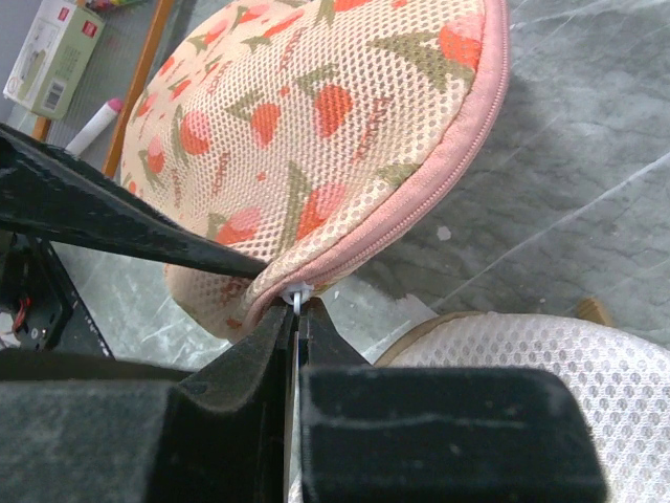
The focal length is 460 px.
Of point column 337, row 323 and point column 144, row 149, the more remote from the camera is point column 337, row 323.
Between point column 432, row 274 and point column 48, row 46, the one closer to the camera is point column 432, row 274.
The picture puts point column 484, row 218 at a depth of 0.220 m.
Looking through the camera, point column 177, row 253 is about 0.113 m away.
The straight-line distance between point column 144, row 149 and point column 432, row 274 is 0.146 m.
